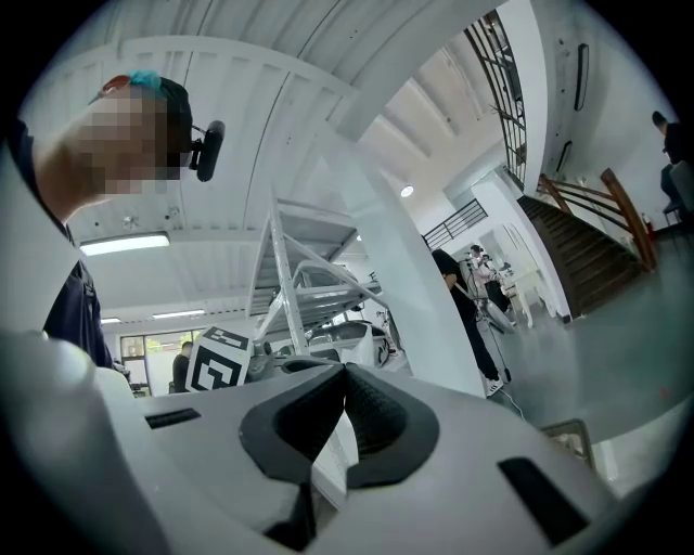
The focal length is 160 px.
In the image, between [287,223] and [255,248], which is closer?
[287,223]

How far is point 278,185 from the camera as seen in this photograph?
1.397 metres

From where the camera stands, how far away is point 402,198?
18.013 feet

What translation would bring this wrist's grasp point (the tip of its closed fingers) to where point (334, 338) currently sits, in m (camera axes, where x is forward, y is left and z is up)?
(0.513, 0.049, -0.184)

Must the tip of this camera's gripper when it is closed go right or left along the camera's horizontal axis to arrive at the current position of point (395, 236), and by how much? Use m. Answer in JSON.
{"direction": "right", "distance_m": 0.207}

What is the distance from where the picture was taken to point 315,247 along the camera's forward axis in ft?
3.402

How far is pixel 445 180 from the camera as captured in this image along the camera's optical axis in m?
4.503

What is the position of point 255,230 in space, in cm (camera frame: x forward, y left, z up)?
(181.2, 114.7, 58.9)

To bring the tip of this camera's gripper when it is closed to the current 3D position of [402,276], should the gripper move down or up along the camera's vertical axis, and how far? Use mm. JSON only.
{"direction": "up", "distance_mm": 59}

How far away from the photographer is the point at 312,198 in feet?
4.751

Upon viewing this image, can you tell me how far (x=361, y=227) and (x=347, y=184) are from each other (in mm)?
290

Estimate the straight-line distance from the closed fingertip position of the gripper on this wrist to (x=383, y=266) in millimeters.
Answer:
655

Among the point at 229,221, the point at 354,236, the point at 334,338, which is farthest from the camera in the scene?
the point at 229,221

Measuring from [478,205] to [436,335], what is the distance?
18.316ft

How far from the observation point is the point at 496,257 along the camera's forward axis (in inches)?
145.00

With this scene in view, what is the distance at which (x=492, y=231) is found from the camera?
3.673 metres

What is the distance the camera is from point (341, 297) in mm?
898

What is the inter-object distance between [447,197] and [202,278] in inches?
266.92

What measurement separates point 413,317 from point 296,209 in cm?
71.7

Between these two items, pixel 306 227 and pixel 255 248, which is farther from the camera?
pixel 255 248

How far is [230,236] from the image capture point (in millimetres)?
1614

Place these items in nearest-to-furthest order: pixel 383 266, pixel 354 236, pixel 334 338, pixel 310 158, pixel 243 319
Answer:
pixel 334 338
pixel 383 266
pixel 354 236
pixel 310 158
pixel 243 319

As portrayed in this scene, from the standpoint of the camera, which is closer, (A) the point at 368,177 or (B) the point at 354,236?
(A) the point at 368,177

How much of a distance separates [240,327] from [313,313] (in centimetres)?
373.1

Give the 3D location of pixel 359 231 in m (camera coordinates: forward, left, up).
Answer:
(0.823, -0.054, 0.241)

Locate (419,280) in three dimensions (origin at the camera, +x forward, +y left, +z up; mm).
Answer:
(619, -278, -8)

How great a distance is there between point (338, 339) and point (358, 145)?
4.255 feet
